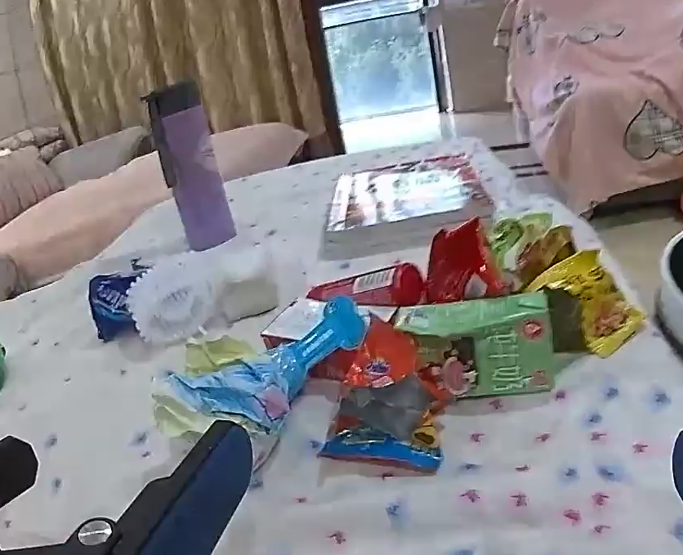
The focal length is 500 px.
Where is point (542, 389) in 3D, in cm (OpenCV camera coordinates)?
(10.7, 6.2, 25.2)

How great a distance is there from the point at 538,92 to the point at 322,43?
1.209m

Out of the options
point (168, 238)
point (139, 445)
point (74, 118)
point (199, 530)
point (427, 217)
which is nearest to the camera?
point (199, 530)

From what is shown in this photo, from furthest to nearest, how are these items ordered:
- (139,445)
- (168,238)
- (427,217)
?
(168,238)
(427,217)
(139,445)

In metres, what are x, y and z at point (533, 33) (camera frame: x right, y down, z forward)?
(0.743, -1.015, 1.785)

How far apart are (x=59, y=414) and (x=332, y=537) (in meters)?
0.280

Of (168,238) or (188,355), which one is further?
(168,238)

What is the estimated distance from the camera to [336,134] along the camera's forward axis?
8.290 feet

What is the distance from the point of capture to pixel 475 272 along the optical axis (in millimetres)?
291

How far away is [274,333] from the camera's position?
338mm

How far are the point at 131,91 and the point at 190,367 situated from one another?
259.8 cm

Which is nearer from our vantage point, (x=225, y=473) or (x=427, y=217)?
(x=225, y=473)

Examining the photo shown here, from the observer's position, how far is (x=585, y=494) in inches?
7.41

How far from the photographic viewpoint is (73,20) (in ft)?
7.468

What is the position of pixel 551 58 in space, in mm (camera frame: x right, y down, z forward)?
(735, -816, 1602)

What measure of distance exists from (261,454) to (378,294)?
12.7cm

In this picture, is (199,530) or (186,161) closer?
(199,530)

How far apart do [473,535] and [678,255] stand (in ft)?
0.830

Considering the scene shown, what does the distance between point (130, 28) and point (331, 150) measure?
1.306 metres

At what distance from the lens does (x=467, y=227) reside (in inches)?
11.78

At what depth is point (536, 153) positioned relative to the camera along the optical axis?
1595 mm

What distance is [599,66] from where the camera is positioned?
4.669ft

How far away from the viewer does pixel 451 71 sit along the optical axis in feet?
11.208
